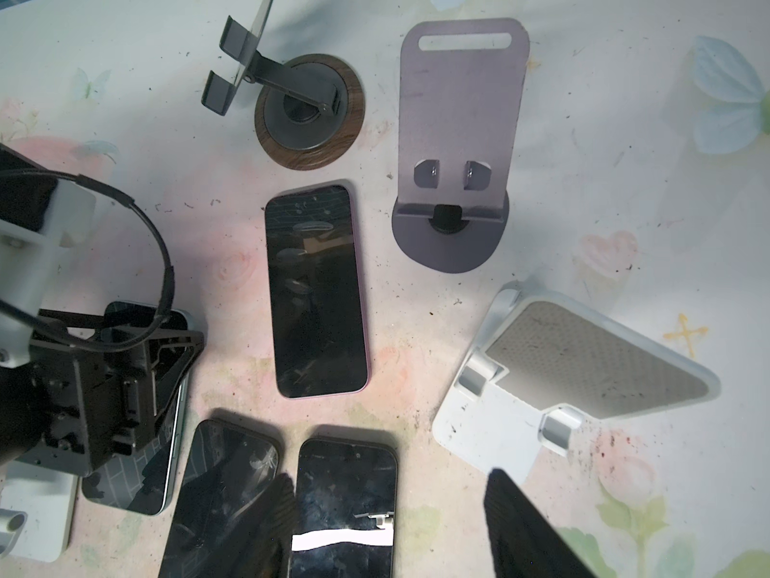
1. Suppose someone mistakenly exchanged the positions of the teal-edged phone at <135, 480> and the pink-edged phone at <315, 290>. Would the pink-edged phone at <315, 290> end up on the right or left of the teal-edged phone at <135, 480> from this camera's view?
Left
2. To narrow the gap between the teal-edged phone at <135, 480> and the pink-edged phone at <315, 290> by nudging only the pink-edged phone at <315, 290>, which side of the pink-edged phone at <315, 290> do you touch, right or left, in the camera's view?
Right
